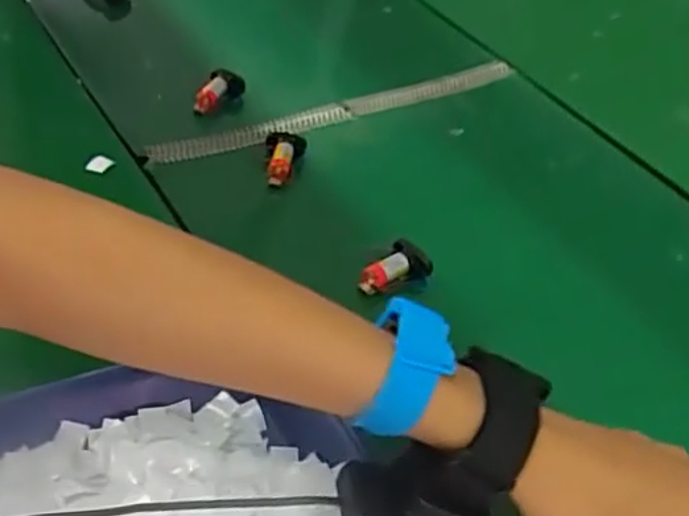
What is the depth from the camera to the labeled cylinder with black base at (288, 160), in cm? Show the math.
Opposite edges: (284, 131), (284, 187)
Real span across the line of sight ≈ 4.5 cm
Span in pixels = 187 − 131 = 56 px
Focal length ≈ 760 px
Distance from the camera = focal length × real span / span in pixels = 760 × 4.5 / 56 = 61.1 cm
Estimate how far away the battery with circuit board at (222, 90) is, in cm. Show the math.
Opposite edges: (195, 93), (244, 93)
Real span across the line of sight ≈ 4.3 cm
Span in pixels = 244 − 195 = 49 px
Distance from the camera = focal length × real span / span in pixels = 760 × 4.3 / 49 = 66.7 cm
